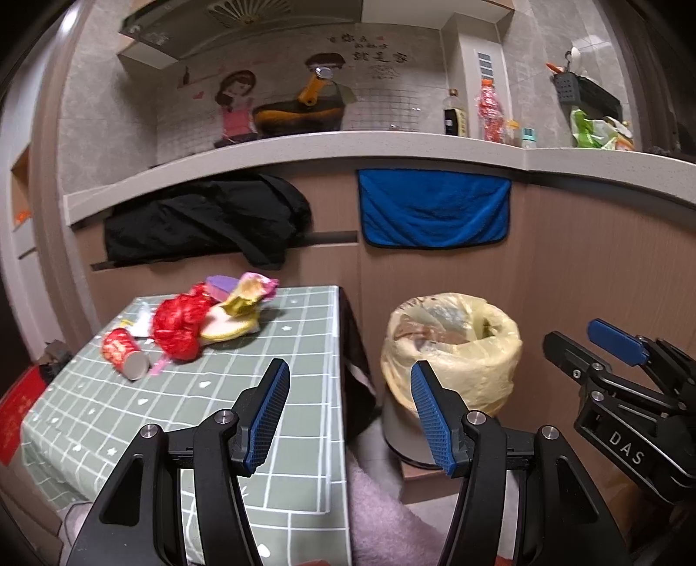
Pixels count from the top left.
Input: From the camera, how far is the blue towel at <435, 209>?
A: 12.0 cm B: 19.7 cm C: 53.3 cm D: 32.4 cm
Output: C
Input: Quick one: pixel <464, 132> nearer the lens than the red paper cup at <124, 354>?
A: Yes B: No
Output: B
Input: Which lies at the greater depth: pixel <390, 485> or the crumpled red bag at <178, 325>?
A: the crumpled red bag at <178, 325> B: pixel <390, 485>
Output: B
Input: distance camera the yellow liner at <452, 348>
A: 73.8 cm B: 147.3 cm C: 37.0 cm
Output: C
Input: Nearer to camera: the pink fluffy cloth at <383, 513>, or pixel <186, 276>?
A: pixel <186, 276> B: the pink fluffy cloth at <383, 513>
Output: B
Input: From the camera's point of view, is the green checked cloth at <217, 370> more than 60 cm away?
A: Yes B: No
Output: B
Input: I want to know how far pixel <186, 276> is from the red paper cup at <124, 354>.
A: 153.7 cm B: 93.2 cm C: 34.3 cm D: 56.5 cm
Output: C
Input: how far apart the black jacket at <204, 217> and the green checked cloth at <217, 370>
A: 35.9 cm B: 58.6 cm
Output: A
